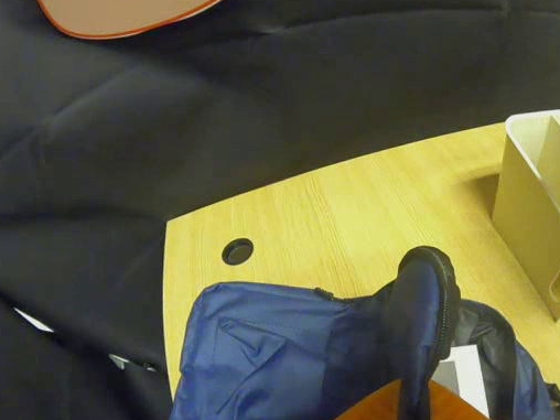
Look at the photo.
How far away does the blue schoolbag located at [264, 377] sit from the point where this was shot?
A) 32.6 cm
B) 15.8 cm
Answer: A
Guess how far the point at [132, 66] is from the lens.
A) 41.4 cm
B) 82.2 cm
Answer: A
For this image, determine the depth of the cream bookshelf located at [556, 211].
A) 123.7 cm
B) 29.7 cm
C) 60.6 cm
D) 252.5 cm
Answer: B
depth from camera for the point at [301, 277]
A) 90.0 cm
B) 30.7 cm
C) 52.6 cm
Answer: C
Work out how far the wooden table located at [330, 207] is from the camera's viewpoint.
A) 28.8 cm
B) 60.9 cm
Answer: B
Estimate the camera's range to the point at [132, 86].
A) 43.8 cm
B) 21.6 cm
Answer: A
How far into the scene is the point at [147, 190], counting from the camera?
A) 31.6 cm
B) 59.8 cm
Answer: B
